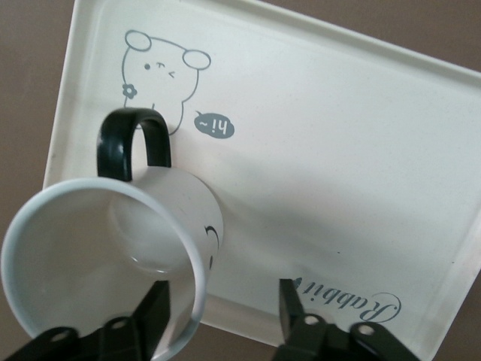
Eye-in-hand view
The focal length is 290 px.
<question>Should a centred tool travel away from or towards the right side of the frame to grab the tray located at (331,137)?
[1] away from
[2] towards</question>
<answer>2</answer>
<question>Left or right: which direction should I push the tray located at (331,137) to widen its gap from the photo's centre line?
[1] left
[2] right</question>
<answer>2</answer>
